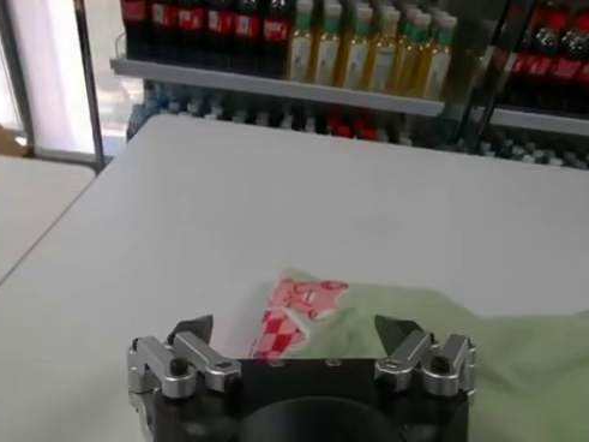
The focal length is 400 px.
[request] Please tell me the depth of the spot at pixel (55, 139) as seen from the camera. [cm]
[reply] Approximately 181.8 centimeters.
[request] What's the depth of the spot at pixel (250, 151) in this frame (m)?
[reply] Approximately 0.511 meters.
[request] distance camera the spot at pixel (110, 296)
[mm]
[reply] Approximately 283 millimeters.
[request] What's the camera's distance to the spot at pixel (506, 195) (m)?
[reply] Approximately 0.518 meters.
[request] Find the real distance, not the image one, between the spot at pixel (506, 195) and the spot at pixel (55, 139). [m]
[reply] Approximately 1.947 meters.
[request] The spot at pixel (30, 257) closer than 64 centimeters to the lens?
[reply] Yes.
